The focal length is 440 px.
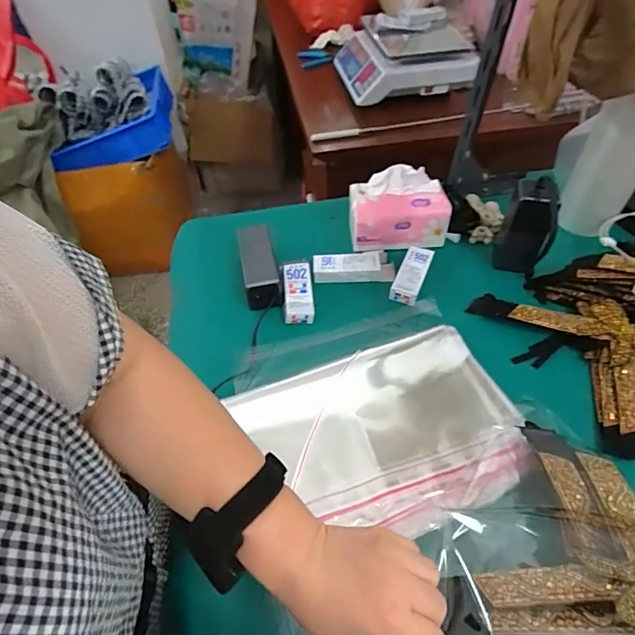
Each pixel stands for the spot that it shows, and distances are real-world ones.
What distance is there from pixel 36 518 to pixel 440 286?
1.987 ft

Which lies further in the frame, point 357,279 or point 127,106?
point 127,106

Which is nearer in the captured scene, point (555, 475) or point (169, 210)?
point (555, 475)

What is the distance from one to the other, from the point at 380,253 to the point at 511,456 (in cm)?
35.2

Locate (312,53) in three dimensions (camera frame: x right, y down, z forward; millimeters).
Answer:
(-14, -785, 1313)

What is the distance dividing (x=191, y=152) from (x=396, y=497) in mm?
1771

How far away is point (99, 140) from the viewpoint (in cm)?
147.1

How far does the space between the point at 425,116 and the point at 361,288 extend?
0.587m

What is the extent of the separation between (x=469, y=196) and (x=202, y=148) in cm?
138.8

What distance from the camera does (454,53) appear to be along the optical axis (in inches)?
39.81

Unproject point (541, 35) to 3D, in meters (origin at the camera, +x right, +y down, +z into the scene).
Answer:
(0.237, -0.298, 0.468)

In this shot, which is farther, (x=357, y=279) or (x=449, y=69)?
(x=449, y=69)

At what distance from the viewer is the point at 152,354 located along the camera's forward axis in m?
0.318

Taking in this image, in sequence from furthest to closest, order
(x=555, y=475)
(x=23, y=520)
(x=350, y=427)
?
(x=350, y=427), (x=555, y=475), (x=23, y=520)

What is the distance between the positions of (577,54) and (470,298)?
317mm

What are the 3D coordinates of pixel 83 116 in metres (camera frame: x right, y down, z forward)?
(-0.796, -0.686, 1.505)

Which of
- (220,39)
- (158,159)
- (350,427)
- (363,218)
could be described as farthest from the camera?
(220,39)

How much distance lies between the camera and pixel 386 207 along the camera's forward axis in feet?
2.209

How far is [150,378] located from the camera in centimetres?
31.3

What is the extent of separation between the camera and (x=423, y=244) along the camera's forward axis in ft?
2.325

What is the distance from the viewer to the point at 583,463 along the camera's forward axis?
443 mm

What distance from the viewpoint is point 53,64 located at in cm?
153.7

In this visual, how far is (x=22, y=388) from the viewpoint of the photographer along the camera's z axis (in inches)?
7.79
